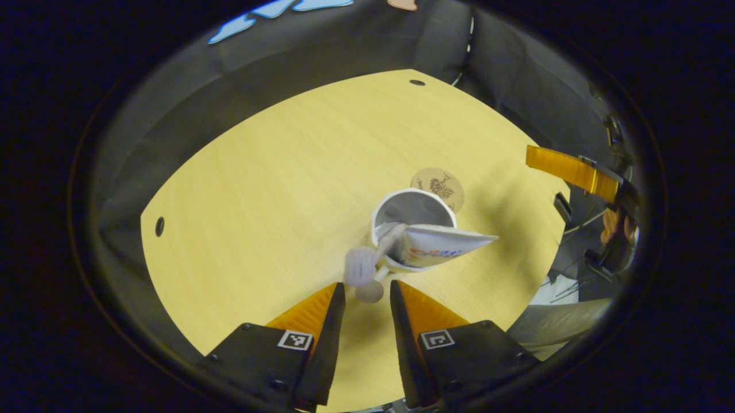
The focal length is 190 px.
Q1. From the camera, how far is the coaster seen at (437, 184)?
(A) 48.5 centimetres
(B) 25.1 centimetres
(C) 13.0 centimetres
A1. (B)

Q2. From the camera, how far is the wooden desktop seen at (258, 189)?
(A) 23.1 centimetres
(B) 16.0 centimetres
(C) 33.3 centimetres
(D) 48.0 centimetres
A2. (A)

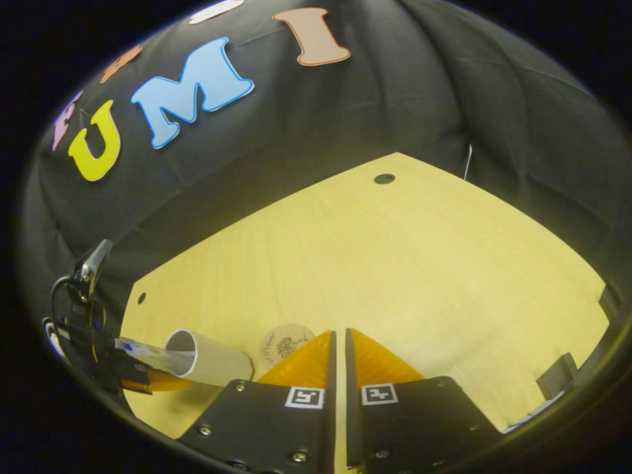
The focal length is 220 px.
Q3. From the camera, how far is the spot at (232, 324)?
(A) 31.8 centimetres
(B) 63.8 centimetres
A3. (A)

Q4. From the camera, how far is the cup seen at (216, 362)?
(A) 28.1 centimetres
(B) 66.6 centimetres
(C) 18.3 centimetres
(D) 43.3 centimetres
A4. (C)

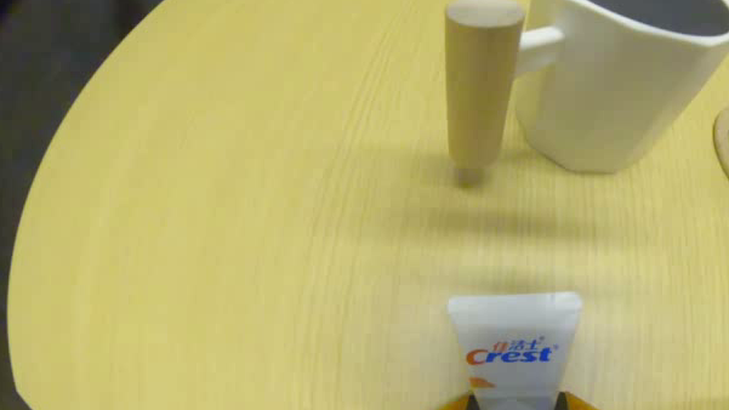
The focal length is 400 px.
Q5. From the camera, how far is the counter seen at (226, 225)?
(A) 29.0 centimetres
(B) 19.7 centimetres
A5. (B)

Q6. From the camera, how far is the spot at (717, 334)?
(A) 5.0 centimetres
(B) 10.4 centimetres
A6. (B)

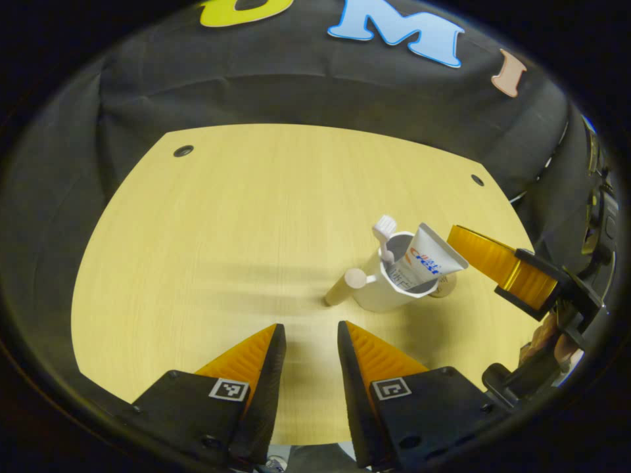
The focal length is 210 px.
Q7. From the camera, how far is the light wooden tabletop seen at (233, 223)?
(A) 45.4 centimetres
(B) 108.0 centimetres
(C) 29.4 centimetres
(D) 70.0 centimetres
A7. (C)

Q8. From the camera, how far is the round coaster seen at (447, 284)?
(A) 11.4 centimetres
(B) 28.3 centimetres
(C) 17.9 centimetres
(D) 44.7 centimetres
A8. (B)

